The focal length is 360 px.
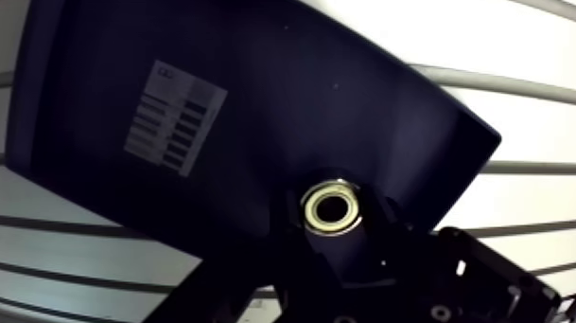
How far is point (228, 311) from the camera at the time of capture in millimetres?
110

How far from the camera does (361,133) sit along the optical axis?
0.563ft

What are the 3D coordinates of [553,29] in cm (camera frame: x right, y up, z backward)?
(14.8, 7.3, -15.2)

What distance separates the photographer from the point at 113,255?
21.1 cm

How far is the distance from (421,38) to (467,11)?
29mm

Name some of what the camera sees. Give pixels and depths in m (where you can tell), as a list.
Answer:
- black tray (247, 88): 0.158 m
- small metal ring bearing (333, 207)
- white label (174, 117): 0.162 m

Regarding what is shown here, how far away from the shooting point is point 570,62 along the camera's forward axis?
16.0 centimetres

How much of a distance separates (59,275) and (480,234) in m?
0.305

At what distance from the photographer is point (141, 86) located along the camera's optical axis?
6.05 inches

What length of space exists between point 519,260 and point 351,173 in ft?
0.565

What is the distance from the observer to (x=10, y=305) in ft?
0.802

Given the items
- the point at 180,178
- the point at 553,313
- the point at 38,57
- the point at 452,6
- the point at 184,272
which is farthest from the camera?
the point at 184,272

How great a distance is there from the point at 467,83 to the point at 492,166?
0.187ft

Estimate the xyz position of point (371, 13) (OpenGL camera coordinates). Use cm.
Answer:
(3.8, 6.5, -14.9)

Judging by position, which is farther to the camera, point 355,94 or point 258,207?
point 258,207

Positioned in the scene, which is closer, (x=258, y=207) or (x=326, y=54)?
(x=326, y=54)

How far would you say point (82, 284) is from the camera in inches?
8.91

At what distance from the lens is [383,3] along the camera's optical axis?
0.482ft
